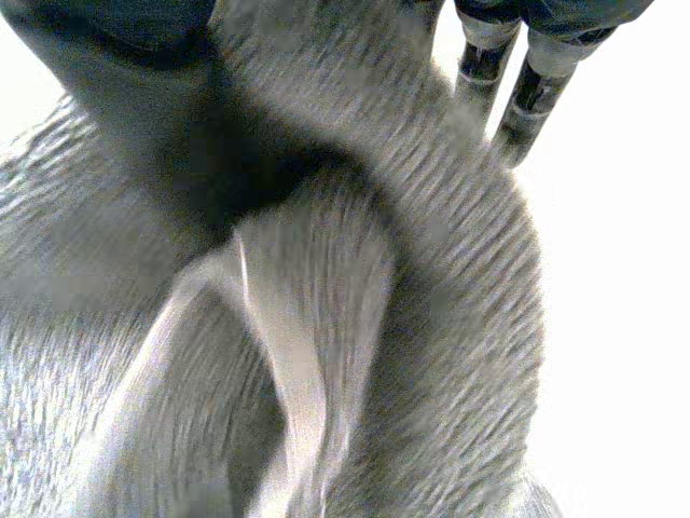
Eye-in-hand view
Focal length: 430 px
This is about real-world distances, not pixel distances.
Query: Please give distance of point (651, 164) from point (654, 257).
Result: 11.3 centimetres
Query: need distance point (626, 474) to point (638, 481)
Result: 1.1 centimetres
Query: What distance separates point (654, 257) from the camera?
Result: 50.0 centimetres
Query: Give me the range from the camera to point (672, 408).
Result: 47.3 centimetres
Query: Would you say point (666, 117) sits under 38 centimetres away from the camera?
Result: nope
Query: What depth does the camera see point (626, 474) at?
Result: 43.2 centimetres
